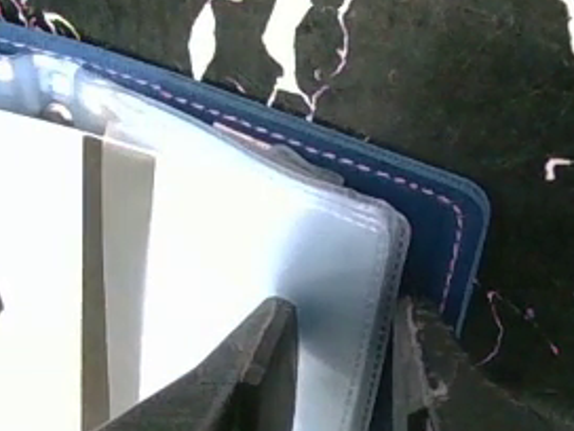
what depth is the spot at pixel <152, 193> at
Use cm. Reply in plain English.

The camera is separated from the spot at pixel <152, 193> by 15.7 centimetres.

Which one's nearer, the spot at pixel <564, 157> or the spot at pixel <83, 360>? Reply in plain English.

Of the spot at pixel <564, 157> and the spot at pixel <83, 360>, the shallower in depth is the spot at pixel <564, 157>.

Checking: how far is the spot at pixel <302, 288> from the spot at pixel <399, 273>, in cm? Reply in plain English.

Measured in 3D, the distance from the spot at pixel <302, 288> to the spot at pixel <399, 273> is 1.7 centimetres.

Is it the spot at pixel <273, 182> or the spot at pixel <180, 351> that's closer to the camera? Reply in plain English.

Out of the spot at pixel <273, 182> and the spot at pixel <180, 351>, closest to the camera is the spot at pixel <273, 182>.

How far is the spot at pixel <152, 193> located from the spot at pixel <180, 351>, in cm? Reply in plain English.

A string stretched from the spot at pixel <152, 193> to the spot at pixel <180, 351> would measure 3.3 centimetres.

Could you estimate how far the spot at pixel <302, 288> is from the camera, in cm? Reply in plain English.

The spot at pixel <302, 288> sits 15.2 centimetres from the camera.

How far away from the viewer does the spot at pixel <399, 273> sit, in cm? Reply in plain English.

Seen from the camera, the spot at pixel <399, 273> lies at a depth of 14.7 centimetres.

